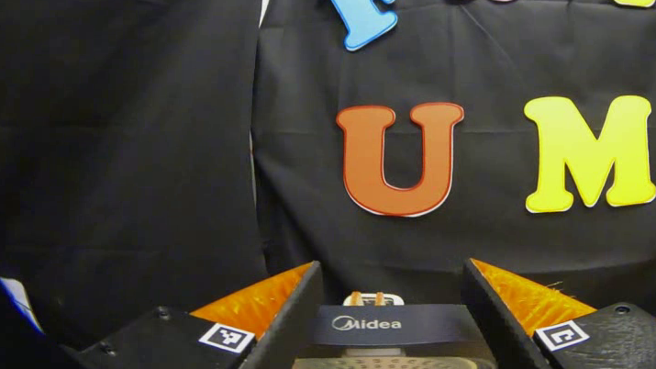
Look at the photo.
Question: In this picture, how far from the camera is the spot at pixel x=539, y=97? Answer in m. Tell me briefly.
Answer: The range from the camera to the spot at pixel x=539, y=97 is 0.495 m.

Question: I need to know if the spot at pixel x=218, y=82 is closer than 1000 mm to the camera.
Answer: Yes

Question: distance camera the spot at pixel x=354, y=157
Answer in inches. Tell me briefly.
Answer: Seen from the camera, the spot at pixel x=354, y=157 lies at a depth of 27.9 in.

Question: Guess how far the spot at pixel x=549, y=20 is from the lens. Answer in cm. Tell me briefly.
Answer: The estimated depth of the spot at pixel x=549, y=20 from the camera is 43.8 cm.

